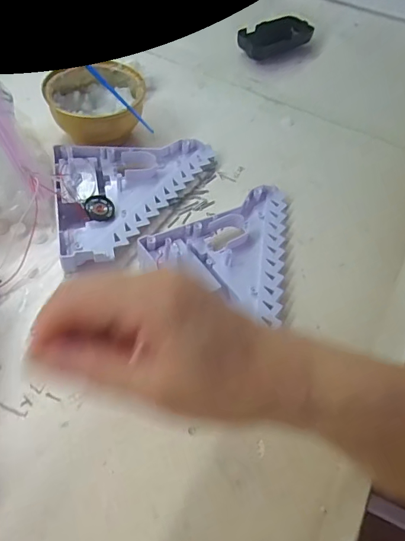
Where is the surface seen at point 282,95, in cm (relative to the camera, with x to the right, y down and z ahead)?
(10.1, -21.9, 54.6)

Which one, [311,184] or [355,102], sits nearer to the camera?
[311,184]

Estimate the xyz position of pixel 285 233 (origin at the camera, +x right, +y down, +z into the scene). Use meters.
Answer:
(0.076, -0.034, 0.399)

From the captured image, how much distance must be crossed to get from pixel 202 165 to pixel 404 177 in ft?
0.729

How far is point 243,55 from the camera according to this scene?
1.941 feet

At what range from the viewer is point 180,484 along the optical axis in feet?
0.899

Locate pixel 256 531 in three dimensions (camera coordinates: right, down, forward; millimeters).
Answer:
(33, 160, 266)

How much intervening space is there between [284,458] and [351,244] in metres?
0.210

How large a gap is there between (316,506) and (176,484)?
0.297 feet

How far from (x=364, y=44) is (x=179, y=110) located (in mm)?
319

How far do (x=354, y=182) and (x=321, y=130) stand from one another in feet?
0.283

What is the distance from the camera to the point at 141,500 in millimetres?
269

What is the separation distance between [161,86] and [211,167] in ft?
0.514

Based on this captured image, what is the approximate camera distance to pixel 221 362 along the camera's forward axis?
7.12 inches

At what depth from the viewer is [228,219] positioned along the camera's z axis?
15.32 inches

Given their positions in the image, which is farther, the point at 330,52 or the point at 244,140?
the point at 330,52

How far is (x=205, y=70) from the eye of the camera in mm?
566

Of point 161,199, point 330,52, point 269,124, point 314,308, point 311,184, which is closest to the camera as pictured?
point 314,308

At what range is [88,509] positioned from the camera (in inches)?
10.52

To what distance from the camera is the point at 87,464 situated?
0.927 feet

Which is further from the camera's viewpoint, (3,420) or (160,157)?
(160,157)

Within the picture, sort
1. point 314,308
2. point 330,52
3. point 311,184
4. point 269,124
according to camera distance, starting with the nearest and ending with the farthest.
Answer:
1. point 314,308
2. point 311,184
3. point 269,124
4. point 330,52

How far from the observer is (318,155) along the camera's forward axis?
47.9 cm
